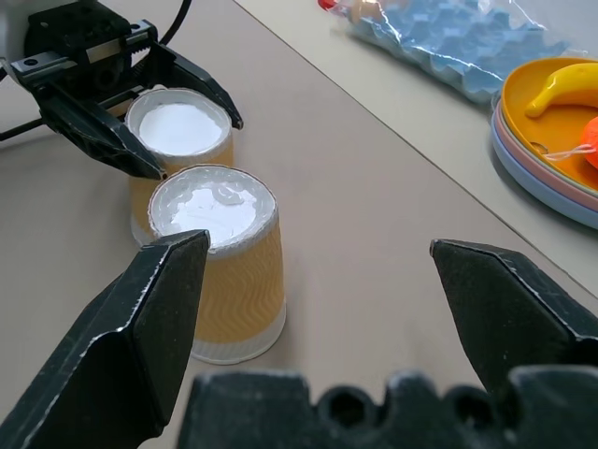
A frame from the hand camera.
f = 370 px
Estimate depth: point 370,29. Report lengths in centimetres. 46.6 centimetres
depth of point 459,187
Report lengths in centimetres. 31.1 centimetres
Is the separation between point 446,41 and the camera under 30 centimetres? nope
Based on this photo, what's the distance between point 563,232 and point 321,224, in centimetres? 19.0 centimetres
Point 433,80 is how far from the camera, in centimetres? 43.3 centimetres
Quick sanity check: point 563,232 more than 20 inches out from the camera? nope
